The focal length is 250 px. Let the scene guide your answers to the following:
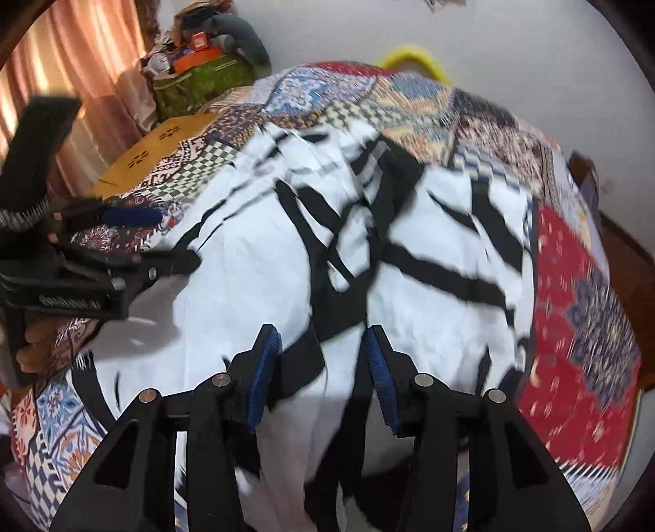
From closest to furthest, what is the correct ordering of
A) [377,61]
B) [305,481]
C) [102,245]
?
1. [305,481]
2. [102,245]
3. [377,61]

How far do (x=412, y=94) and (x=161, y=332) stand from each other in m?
0.58

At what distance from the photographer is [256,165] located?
18.6cm

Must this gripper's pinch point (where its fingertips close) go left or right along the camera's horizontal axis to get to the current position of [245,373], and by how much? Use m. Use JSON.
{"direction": "left", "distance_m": 0.027}

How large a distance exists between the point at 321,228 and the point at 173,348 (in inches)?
4.43

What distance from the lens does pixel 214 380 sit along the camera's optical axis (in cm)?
7.3

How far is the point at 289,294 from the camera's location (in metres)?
0.13

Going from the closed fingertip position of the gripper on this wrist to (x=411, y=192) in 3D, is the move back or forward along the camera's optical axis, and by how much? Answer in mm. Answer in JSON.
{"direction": "forward", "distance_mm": 22}

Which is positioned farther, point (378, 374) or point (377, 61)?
point (377, 61)

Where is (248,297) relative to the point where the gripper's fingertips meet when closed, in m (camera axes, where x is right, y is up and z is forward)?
(-0.040, 0.023, 0.003)

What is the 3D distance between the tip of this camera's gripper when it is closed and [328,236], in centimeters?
5.6

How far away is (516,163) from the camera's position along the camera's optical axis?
0.29m

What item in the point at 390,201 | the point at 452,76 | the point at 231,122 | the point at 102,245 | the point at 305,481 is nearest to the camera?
the point at 305,481

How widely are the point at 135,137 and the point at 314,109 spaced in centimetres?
149.9

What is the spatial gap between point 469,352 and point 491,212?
0.324ft

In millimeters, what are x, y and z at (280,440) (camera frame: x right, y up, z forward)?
(-17, -73, 90)

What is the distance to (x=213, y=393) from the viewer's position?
0.220 ft

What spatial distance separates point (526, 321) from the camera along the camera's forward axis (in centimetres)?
10.7

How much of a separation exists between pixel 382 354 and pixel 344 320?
30mm

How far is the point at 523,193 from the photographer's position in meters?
0.17

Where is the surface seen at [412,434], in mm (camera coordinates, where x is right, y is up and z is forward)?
(29, -51, 63)

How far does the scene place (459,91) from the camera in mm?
391

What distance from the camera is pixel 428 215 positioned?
144mm

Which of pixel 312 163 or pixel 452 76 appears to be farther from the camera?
pixel 452 76

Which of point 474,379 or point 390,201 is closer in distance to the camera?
point 474,379

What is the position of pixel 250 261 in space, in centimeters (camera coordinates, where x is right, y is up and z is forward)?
(-4.0, 0.6, 14.0)

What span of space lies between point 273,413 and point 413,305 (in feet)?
0.27
